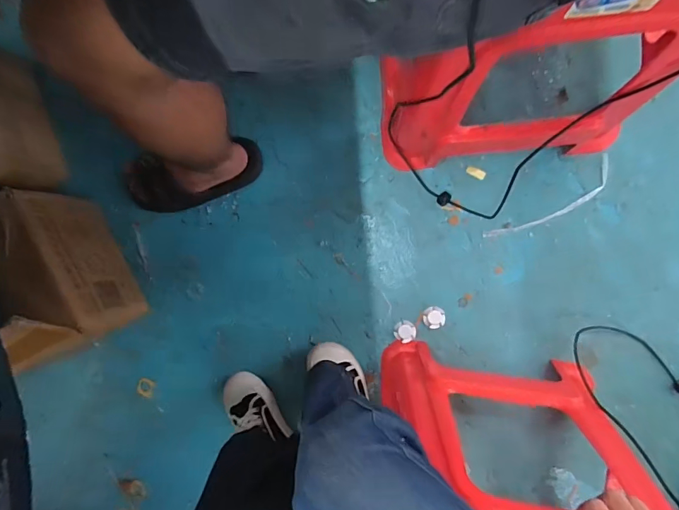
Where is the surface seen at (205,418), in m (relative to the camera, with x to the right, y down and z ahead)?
(-0.278, 0.340, 0.904)

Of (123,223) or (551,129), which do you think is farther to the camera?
(123,223)

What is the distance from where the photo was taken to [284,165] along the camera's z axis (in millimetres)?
840

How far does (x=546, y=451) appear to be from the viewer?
0.817 metres

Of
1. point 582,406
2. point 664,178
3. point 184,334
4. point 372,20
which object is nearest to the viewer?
point 372,20

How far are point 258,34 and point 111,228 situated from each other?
28.65 inches

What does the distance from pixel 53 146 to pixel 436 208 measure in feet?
2.545

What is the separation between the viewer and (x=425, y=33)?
0.294m

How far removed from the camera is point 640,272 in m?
0.770

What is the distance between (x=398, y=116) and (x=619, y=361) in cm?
58.9

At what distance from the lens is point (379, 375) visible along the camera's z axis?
2.722 feet

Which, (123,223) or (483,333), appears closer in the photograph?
(483,333)

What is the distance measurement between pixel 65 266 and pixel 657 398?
105.0 cm

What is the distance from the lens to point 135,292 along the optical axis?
0.870m

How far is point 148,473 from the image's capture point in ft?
3.043

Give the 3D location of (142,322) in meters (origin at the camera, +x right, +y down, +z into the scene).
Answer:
(-0.403, 0.137, 0.890)

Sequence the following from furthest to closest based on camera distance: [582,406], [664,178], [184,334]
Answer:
[184,334], [664,178], [582,406]

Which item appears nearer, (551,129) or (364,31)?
(364,31)

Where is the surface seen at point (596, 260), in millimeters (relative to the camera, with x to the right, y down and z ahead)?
(461, 10, 780)

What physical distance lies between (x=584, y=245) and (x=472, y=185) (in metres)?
0.224

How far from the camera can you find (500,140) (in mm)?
700

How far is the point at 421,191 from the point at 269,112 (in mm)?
319

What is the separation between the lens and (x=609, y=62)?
74.2 centimetres
